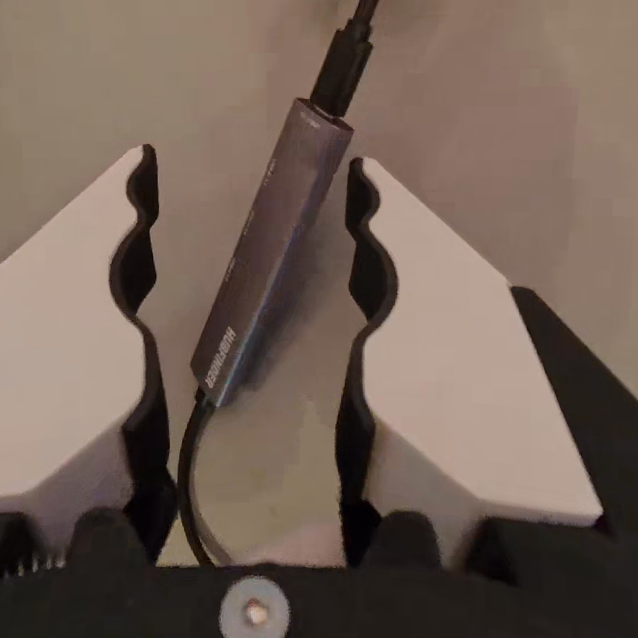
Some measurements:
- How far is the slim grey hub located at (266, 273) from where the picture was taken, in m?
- 0.175m
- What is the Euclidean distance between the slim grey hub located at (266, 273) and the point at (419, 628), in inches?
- 5.0in
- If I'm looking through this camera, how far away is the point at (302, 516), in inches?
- 8.2in
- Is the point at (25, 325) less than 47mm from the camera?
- Nope
